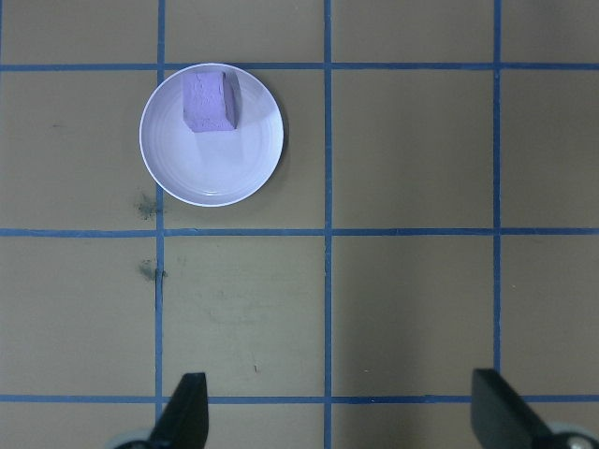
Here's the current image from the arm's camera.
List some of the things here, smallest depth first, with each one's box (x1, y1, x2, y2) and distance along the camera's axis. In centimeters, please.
purple block: [183, 71, 236, 133], 55.7 cm
white plate: [139, 64, 284, 207], 61.8 cm

